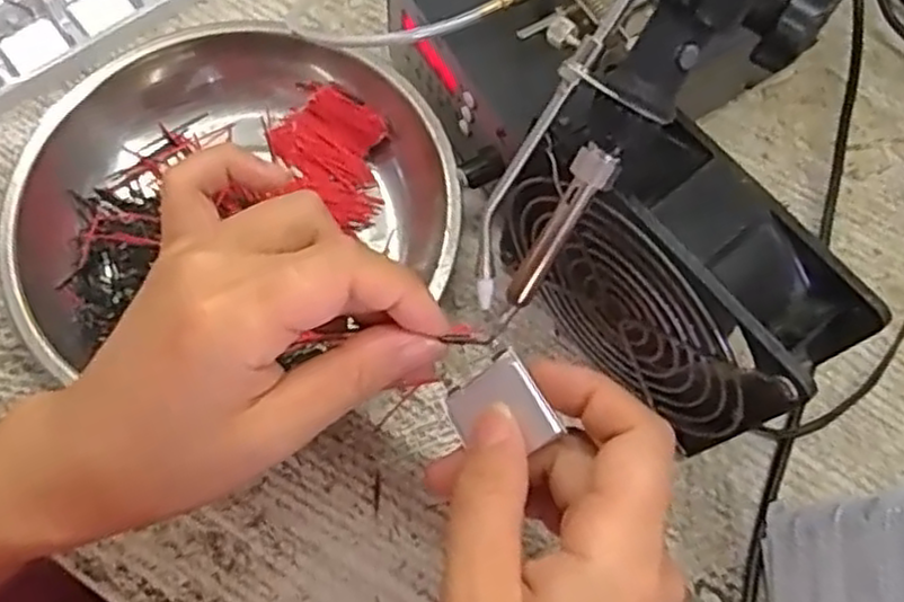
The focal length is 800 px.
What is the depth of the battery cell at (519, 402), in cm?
24.5
